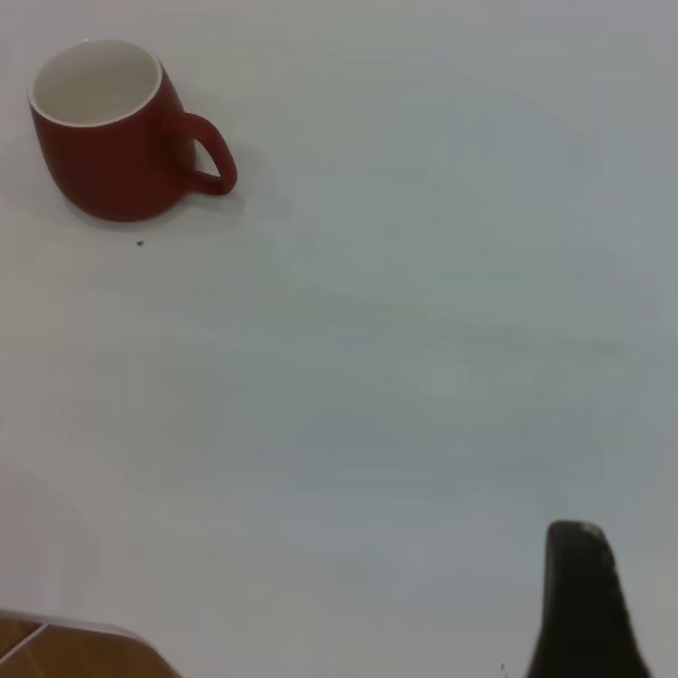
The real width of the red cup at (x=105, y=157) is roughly 9.0 centimetres.
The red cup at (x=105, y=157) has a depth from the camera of 52.5 centimetres.
